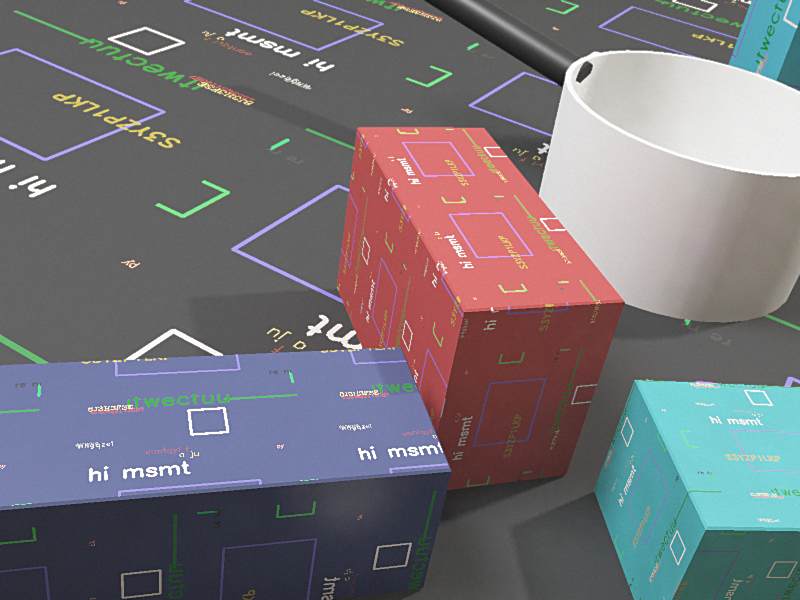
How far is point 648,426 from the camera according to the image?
0.361m

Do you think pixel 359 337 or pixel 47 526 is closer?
pixel 47 526

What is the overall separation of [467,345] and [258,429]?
84 mm

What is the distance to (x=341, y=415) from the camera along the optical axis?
0.334m

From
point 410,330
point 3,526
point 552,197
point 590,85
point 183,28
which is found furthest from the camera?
point 183,28

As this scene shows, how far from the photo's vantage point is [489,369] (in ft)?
1.191

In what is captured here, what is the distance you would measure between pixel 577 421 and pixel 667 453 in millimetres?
58

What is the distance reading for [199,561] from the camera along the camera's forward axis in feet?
1.032

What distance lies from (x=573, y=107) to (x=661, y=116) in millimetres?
136

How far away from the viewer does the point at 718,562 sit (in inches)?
12.77

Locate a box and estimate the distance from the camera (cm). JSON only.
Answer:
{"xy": [475, 298], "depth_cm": 34.9}

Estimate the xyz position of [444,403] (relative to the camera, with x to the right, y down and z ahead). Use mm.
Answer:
(17, 40, 367)

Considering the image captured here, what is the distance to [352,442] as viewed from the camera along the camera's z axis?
0.323m

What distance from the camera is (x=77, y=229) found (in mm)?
521

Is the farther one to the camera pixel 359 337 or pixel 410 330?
pixel 359 337

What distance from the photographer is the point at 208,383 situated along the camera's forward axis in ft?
1.106

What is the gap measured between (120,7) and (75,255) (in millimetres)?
390

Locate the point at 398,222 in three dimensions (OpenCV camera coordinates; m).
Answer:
(-0.001, -0.033, 0.406)
